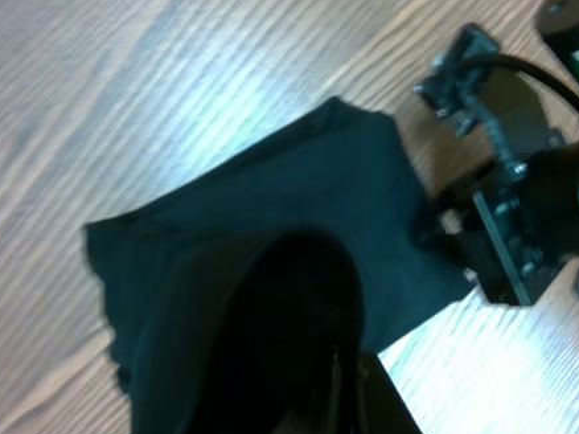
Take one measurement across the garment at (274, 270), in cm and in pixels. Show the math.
Actual span ≈ 24.3 cm
Opposite edges: (112, 355), (424, 193)
Span in pixels = sqrt((424 - 112)^2 + (355 - 193)^2) = 352 px
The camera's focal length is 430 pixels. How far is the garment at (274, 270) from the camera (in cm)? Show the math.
Distance from the camera = focal length * actual span / span in pixels = 430 * 24.3 / 352 = 29.7 cm
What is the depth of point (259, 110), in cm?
30.4
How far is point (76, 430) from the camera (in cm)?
28.5
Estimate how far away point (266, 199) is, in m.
0.298
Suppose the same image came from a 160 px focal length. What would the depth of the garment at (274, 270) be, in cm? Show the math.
Distance from the camera = focal length * actual span / span in pixels = 160 * 24.3 / 352 = 11.0 cm
